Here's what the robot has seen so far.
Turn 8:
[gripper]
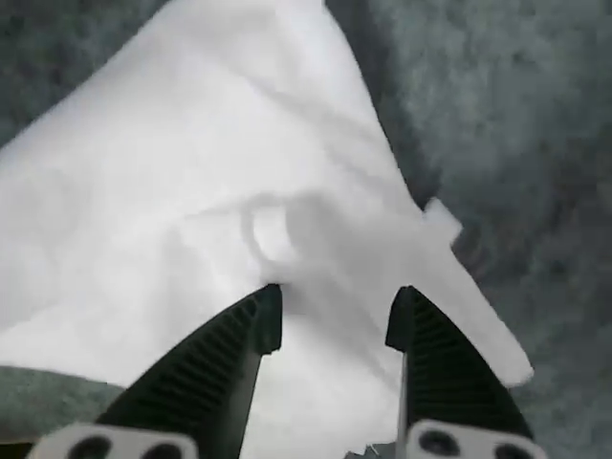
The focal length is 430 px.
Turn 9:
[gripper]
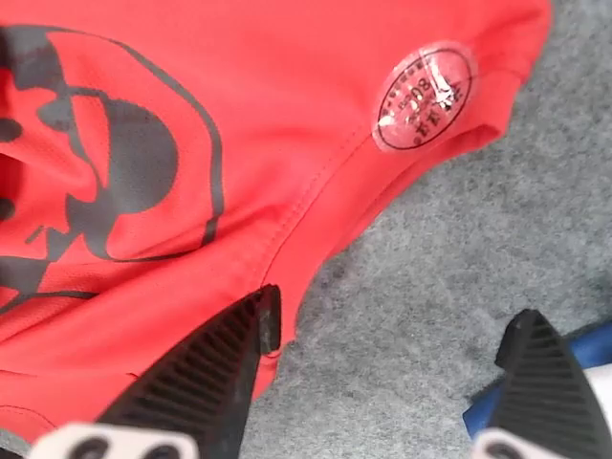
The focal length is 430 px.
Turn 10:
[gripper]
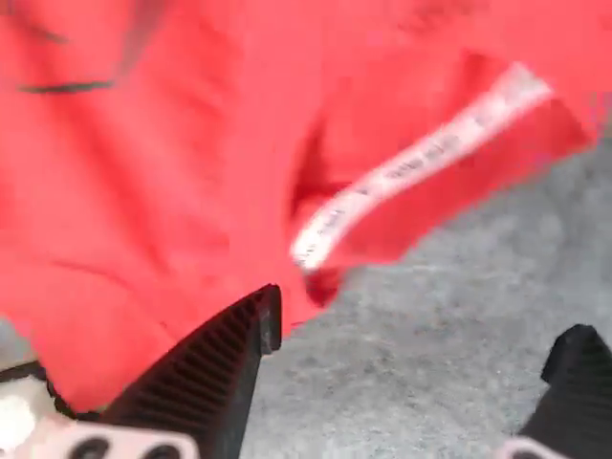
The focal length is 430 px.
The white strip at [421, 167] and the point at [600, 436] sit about 9.6 cm from each other.
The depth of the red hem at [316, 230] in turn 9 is 15.7 cm.
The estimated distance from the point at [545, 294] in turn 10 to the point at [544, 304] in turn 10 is 0.5 cm.
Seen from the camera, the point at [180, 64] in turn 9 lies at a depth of 13.6 cm.
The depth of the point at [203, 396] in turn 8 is 8.8 cm.
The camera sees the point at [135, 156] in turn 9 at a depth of 15.5 cm.
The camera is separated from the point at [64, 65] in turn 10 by 15.5 cm.
